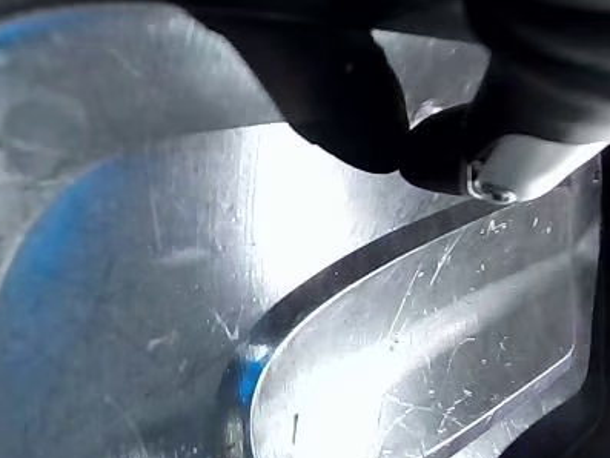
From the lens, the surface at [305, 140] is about 97 mm away.
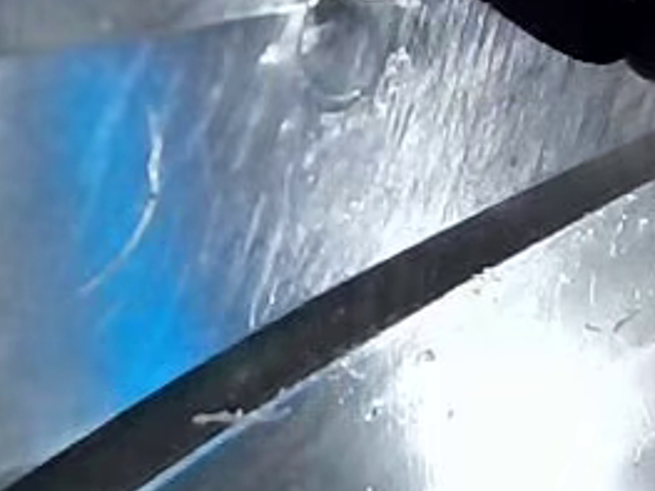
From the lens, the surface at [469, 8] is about 70 mm away.
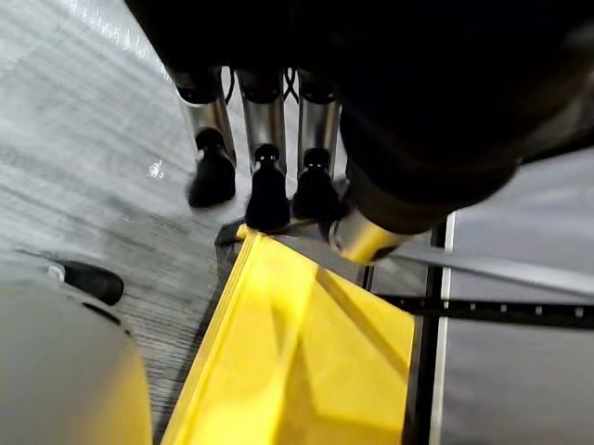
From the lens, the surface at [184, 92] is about 101 mm away.
